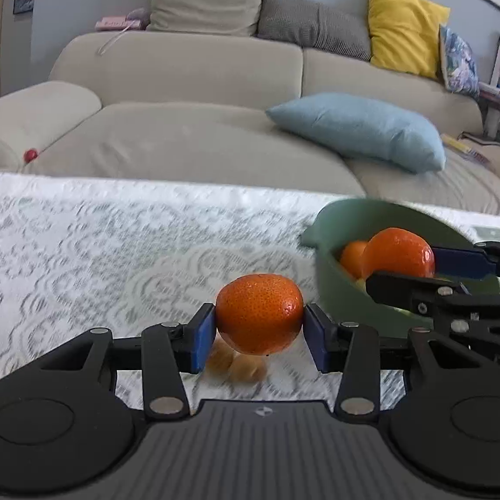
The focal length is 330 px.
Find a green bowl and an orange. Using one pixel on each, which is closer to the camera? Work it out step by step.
Green bowl: at (342, 223), depth ≈ 34.4 cm
Orange: at (257, 309), depth ≈ 13.6 cm
Compare the depths: 13.6 < 34.4
Closer to the camera: orange
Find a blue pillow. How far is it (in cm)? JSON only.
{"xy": [356, 126], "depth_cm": 71.1}
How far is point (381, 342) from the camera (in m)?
0.095
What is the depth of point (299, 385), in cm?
23.5
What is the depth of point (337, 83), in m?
1.160
